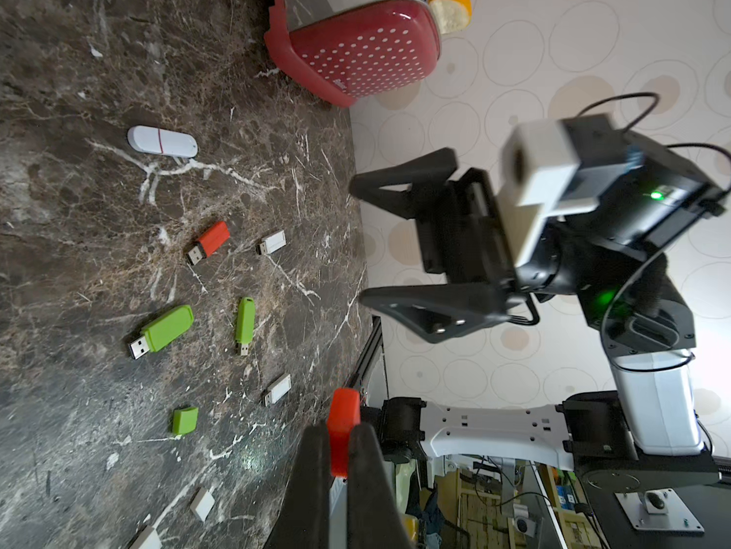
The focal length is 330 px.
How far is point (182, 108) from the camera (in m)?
0.284
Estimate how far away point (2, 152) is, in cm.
17.3
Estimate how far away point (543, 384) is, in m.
0.776
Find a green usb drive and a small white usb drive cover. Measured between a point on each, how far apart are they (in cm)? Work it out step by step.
Green usb drive: pixel (175, 322), depth ≈ 25.9 cm
Small white usb drive cover: pixel (161, 141), depth ≈ 25.5 cm
Gap across the image ≈ 13.1 cm
Depth gap = 25.9 - 25.5 = 0.4 cm
Distance = sqrt(gap across the image^2 + depth gap^2) = sqrt(13.1^2 + 0.4^2) = 13.1 cm
